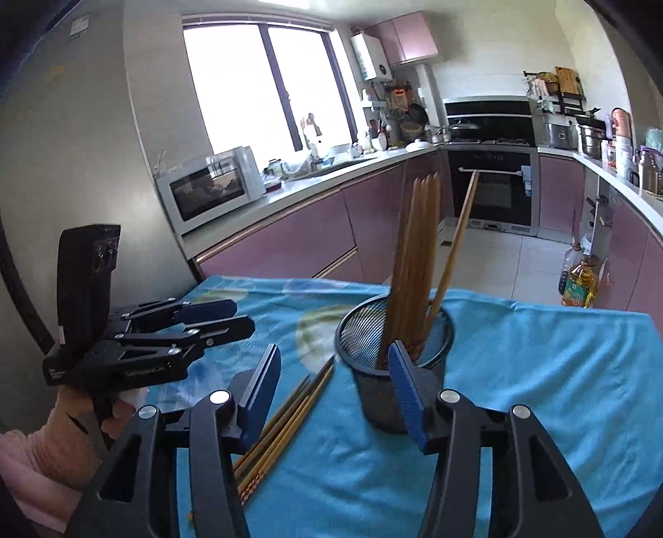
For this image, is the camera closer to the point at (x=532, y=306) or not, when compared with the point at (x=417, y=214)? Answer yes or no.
no
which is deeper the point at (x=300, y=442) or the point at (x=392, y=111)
the point at (x=392, y=111)
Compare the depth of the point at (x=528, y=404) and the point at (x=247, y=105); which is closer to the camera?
the point at (x=528, y=404)
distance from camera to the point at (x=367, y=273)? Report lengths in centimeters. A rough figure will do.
142 cm
